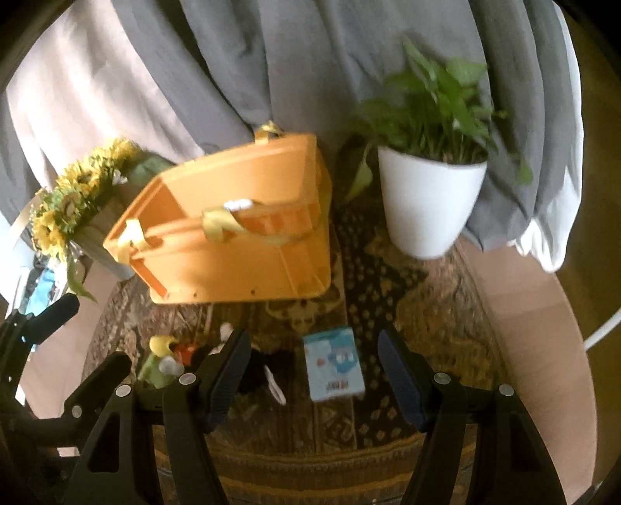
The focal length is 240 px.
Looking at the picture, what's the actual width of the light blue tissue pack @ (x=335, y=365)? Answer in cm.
About 5.2 cm, judging by the image.
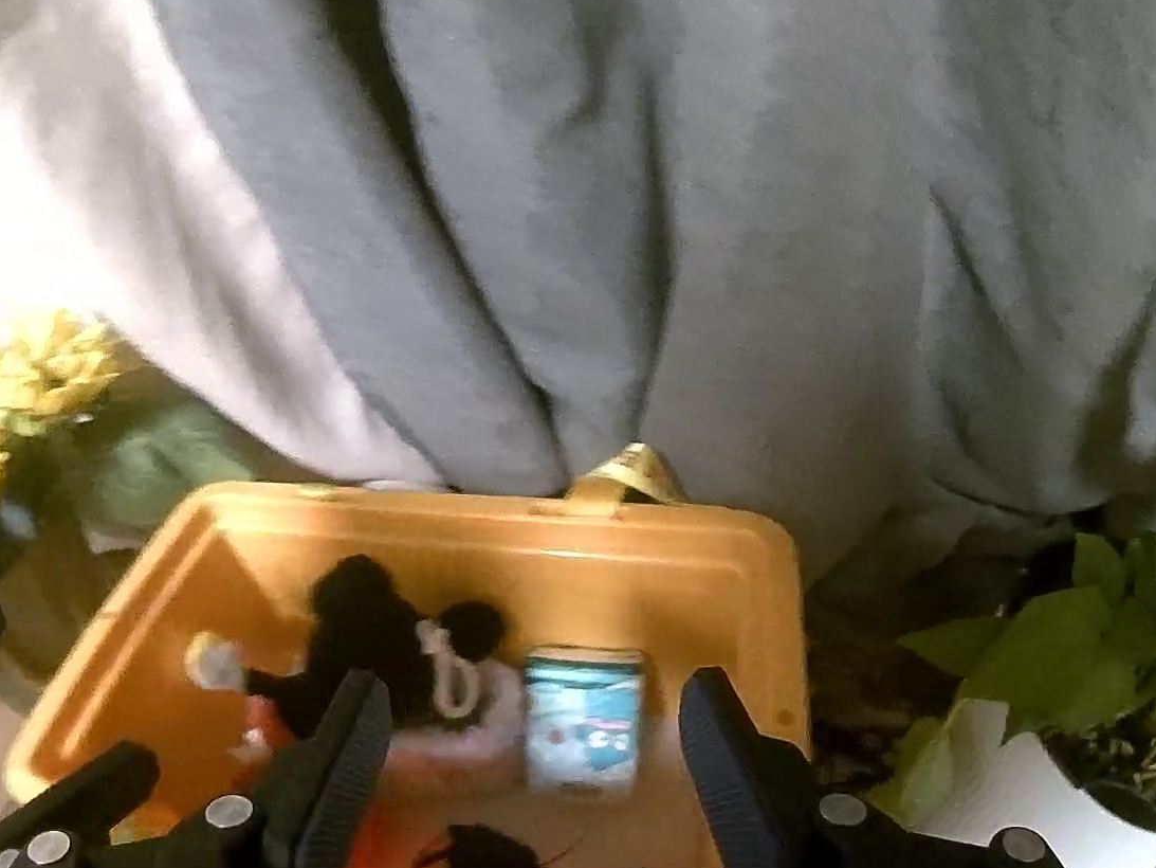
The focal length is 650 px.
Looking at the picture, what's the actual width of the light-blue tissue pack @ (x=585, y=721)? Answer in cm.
About 5.4 cm, judging by the image.
